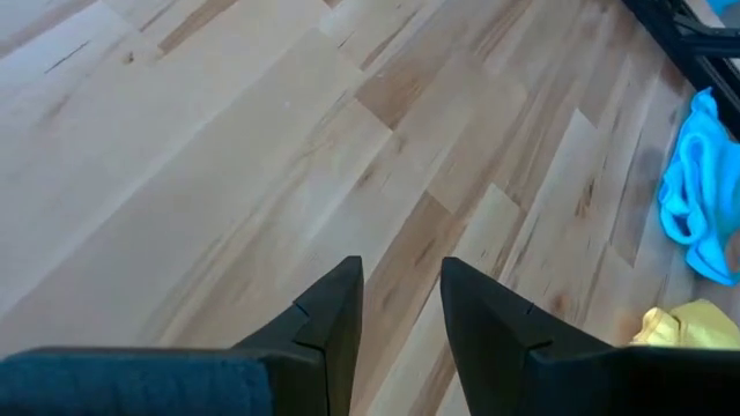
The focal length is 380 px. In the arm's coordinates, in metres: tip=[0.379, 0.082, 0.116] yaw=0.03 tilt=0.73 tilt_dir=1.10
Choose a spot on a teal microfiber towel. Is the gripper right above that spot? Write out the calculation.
Teal microfiber towel: pixel (700, 186)
Spot straight below the gripper: (305, 297)
Offset right in the picture ≈ 0.406 m
Offset up in the picture ≈ 0.119 m
Picture right, in the arm's axes = (cos(yaw), sin(yaw)) = (cos(0.03), sin(0.03)) = (1.000, 0.030)
Picture up, in the arm's axes = (-sin(yaw), cos(yaw)) = (-0.030, 1.000)
Move = offset right × picture right + offset up × picture up = 0.406 × (1.000, 0.030) + 0.119 × (-0.030, 1.000) = (0.402, 0.131) m
New position = tip + move = (0.379, 0.082) + (0.402, 0.131) = (0.781, 0.213) m
Distance to move = √(0.402² + 0.131²) = 0.423 m
Lined up (within 0.02 m)? 0.423 ≥ 0.02, so no
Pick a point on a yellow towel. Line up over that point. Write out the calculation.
Yellow towel: pixel (695, 327)
Spot straight below the gripper: (305, 297)
Offset right in the picture ≈ 0.340 m
Offset up in the picture ≈ -0.021 m
Picture right, in the arm's axes = (cos(yaw), sin(yaw)) = (cos(0.03), sin(0.03)) = (1.000, 0.030)
Picture up, in the arm's axes = (-sin(yaw), cos(yaw)) = (-0.030, 1.000)
Move = offset right × picture right + offset up × picture up = 0.340 × (1.000, 0.030) + (-0.021) × (-0.030, 1.000) = (0.341, -0.011) m
New position = tip + move = (0.379, 0.082) + (0.341, -0.011) = (0.720, 0.071) m
Distance to move = √(0.341² + (-0.011)²) = 0.341 m
Already lined up (within 0.02 m)? 0.341 ≥ 0.02, so no
